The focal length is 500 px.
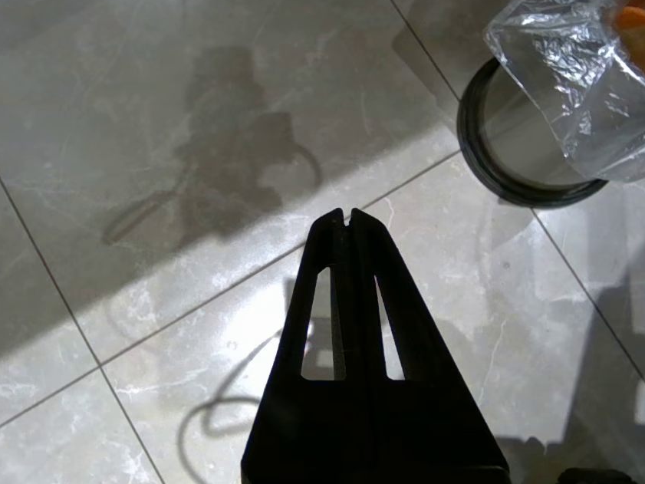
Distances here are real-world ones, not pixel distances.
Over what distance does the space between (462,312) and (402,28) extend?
41.3 centimetres

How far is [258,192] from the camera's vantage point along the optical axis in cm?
68.8

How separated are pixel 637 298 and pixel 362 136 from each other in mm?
429

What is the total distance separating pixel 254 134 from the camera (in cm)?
70.1

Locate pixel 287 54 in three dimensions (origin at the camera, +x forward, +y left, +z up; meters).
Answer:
(0.721, 0.050, 0.268)

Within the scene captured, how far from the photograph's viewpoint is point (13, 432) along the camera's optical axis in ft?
2.08

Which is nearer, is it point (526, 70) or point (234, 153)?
point (526, 70)

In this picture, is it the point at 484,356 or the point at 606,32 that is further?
the point at 484,356

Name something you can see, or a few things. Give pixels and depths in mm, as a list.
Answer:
- trash bin (502,178): 687 mm

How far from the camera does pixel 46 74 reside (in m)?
0.70

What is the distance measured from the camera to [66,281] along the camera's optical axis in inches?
26.01

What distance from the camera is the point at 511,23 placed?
1.365 feet

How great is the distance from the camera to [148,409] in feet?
2.10

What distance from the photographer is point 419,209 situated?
0.69m

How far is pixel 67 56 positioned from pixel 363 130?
438 mm

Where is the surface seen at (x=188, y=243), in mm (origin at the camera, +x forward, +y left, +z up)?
(673, 183, -2)

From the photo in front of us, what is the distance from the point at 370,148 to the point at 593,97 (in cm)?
33.2

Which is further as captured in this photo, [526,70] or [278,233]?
[278,233]
